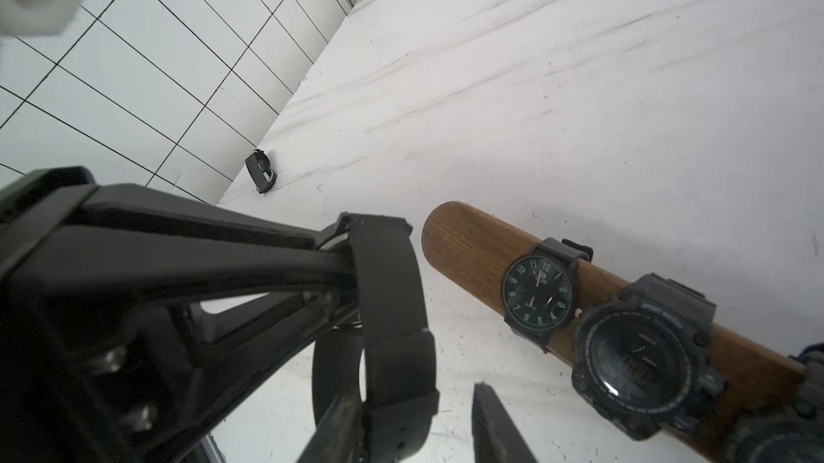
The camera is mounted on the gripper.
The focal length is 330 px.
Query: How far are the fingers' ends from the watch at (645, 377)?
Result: Approx. 11.3 cm.
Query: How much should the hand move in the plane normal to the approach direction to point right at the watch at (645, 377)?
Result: 10.0 cm to the right / 3.6 cm down.
